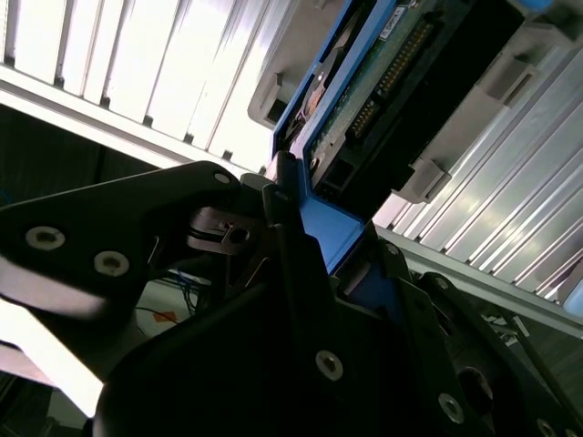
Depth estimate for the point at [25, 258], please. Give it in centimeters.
6.2
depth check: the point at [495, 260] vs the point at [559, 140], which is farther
point at [495, 260]
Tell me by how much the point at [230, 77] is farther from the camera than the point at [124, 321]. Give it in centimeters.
25.0
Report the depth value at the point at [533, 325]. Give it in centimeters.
177.5
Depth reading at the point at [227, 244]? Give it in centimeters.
10.8
